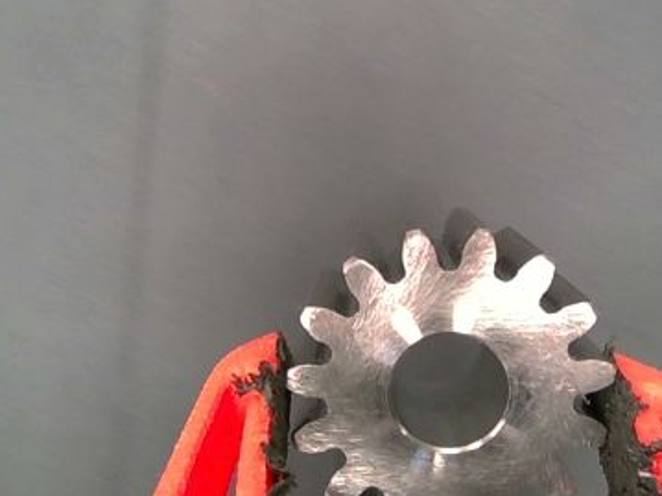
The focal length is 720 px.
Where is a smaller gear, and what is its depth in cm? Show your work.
Pixel: (447, 386)
Opposite edges: (326, 361), (579, 409)
Size in the image = sqrt((579 - 326)^2 + (409 - 361)^2) = 258 px
Actual size ≈ 3.1 cm
Distance from the camera = focal length * actual size / size in the image = 720 * 3.1 / 258 = 8.7 cm
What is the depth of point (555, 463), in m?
0.089
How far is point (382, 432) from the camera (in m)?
0.089
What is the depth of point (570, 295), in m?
0.089
